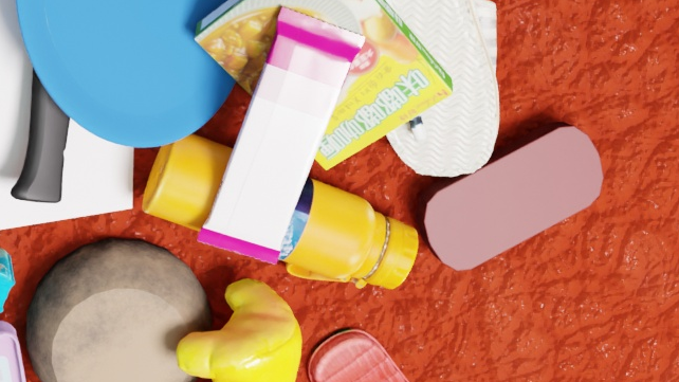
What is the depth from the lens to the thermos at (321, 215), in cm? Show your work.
Edges: (150, 170), (412, 267)
Real span across the line of sight ≈ 24.1 cm
Span in pixels = sqrt((412 - 150)^2 + (267 - 170)^2) = 279 px
Focal length ≈ 970 px
Depth = focal length * real span / span in pixels = 970 * 24.1 / 279 = 83.8 cm
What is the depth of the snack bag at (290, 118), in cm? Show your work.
Edges: (323, 21), (240, 253)
Real span across the line of sight ≈ 19.2 cm
Span in pixels = sqrt((323 - 240)^2 + (253 - 21)^2) = 246 px
Depth = focal length * real span / span in pixels = 970 * 19.2 / 246 = 75.7 cm
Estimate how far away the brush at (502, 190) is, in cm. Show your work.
Edges: (428, 242), (599, 154)
Real span across the line of sight ≈ 17.5 cm
Span in pixels = sqrt((599 - 428)^2 + (242 - 154)^2) = 192 px
Depth = focal length * real span / span in pixels = 970 * 17.5 / 192 = 88.4 cm
